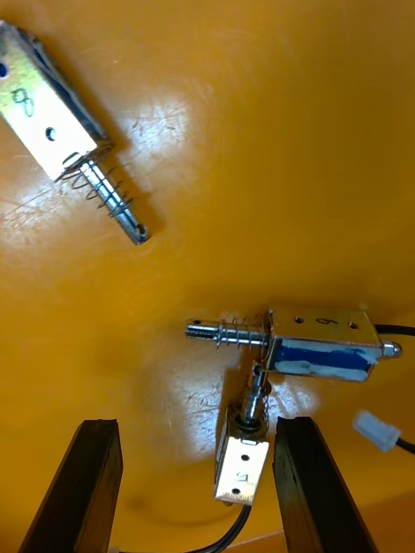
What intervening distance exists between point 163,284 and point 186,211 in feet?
0.076

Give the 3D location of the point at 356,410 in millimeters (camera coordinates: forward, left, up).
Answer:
(120, -51, -46)

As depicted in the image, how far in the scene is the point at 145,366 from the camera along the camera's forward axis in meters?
0.115

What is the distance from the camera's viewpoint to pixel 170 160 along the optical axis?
0.089m

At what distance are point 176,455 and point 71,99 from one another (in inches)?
4.80

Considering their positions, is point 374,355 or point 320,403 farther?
point 320,403

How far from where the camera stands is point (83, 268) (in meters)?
0.101

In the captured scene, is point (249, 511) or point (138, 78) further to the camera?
point (249, 511)

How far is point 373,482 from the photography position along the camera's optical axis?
0.438 ft

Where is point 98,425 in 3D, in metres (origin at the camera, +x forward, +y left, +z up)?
(0.099, 0.031, -0.042)

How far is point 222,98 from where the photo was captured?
8.2cm

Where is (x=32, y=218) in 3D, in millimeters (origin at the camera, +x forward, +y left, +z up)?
(95, 49, 16)

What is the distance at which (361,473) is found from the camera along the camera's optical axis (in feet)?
0.433

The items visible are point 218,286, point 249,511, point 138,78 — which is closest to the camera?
point 138,78

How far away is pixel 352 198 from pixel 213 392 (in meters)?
0.075

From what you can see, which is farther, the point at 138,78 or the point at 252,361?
the point at 252,361

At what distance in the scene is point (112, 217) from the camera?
9.5cm

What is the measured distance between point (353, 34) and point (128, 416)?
0.130 metres

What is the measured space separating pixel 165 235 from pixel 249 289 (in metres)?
0.029

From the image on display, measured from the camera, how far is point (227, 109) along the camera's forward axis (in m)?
0.083

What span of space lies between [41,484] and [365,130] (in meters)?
0.169

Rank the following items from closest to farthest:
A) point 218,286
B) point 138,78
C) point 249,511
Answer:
point 138,78, point 218,286, point 249,511

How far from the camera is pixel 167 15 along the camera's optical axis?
2.99 inches
